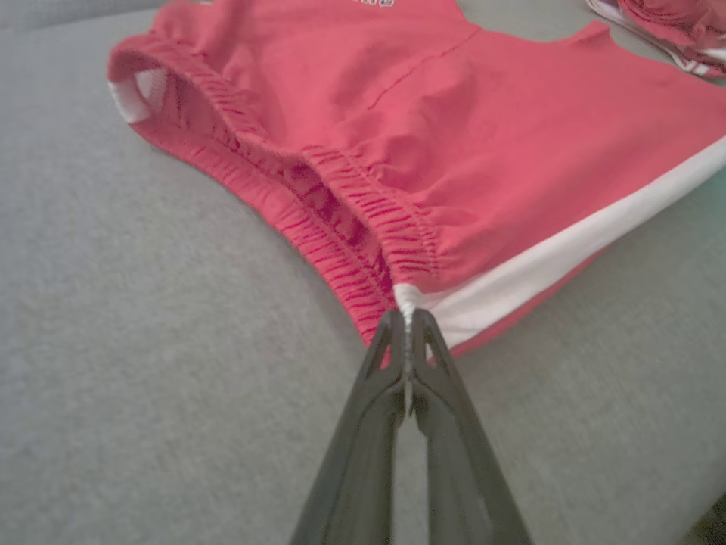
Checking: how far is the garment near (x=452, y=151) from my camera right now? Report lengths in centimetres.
About 18.6 centimetres
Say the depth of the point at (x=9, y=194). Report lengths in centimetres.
About 17.6 centimetres
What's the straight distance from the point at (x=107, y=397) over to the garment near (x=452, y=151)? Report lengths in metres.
About 0.176 metres
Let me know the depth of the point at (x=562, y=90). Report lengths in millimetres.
About 223 millimetres
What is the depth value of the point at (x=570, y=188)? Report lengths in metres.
About 0.171 metres
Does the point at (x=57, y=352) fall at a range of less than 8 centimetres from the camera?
No
